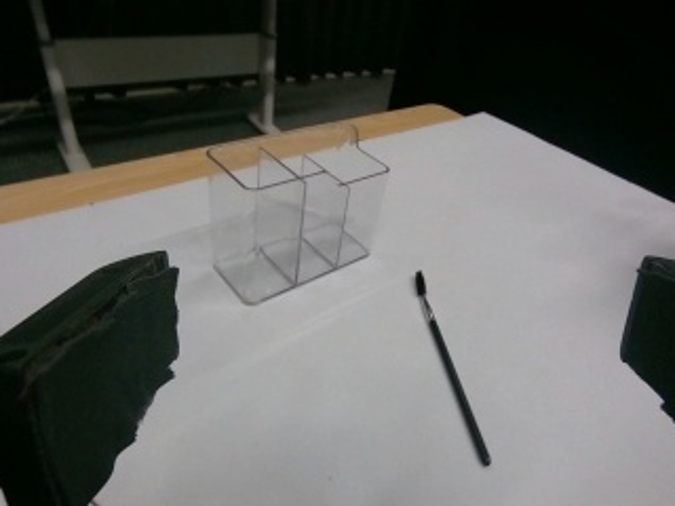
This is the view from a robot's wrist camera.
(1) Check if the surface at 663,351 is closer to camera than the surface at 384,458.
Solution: yep
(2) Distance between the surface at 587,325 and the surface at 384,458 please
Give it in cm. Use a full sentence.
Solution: Measured in 3D, the distance from the surface at 587,325 to the surface at 384,458 is 22.1cm.
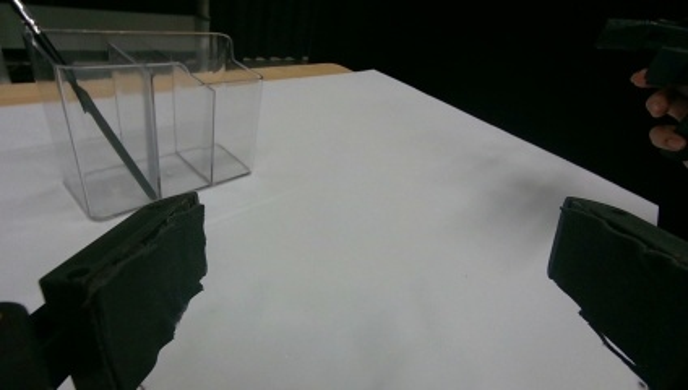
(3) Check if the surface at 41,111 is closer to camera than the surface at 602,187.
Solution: yep
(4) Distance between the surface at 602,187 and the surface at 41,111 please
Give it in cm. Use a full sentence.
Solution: Measured in 3D, the distance from the surface at 602,187 to the surface at 41,111 is 65.5cm.
